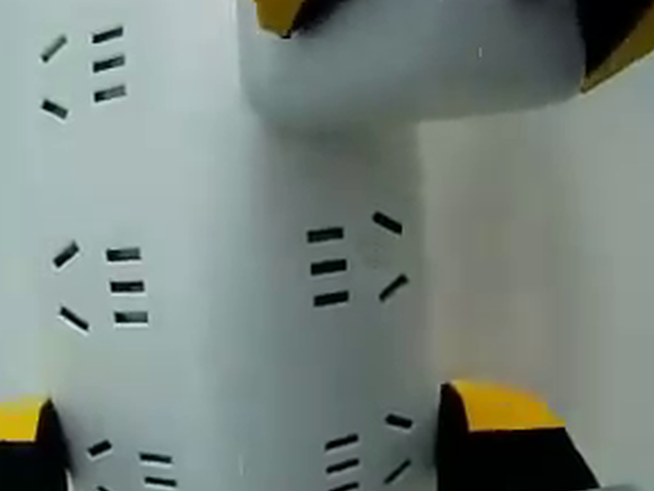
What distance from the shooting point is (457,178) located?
13.2 cm

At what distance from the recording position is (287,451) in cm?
9.7

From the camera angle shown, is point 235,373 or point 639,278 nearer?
point 235,373

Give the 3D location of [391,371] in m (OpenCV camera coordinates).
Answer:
(0.015, 0.027, 0.102)

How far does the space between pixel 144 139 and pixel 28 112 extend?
31 mm

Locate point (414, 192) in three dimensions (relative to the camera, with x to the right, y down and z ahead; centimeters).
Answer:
(1.9, -1.1, 10.3)

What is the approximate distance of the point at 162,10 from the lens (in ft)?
0.276

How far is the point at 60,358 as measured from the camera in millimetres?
91

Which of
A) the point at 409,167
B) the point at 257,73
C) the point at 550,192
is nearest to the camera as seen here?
the point at 257,73

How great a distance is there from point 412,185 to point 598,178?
0.270 feet

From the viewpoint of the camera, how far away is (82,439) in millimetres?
93

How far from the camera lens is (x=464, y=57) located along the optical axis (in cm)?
5.1

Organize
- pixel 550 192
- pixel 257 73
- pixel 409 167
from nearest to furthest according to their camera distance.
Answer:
pixel 257 73 < pixel 409 167 < pixel 550 192

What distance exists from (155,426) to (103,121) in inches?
2.53

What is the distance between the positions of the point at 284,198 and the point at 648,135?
0.461 feet

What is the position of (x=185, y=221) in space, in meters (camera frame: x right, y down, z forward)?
(-0.027, -0.004, 0.089)

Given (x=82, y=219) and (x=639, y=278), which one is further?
(x=639, y=278)

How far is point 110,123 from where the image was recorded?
86 millimetres

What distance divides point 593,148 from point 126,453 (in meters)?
0.159

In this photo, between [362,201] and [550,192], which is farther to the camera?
[550,192]

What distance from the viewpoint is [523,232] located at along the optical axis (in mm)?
137

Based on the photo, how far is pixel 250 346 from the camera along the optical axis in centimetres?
9.3

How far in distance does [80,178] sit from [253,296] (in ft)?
0.139
